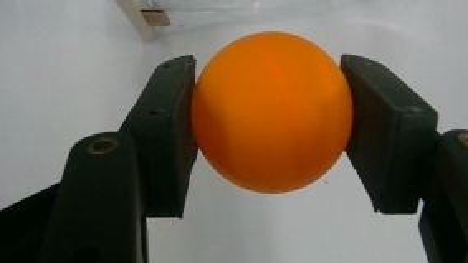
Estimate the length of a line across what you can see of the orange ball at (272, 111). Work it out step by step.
Real size ≈ 4.4 cm
Edges: (272, 32), (272, 192)
Size in pixels = 192 - 32 = 160 px
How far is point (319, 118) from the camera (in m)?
0.089
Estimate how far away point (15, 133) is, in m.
0.322
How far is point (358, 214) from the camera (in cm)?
29.1
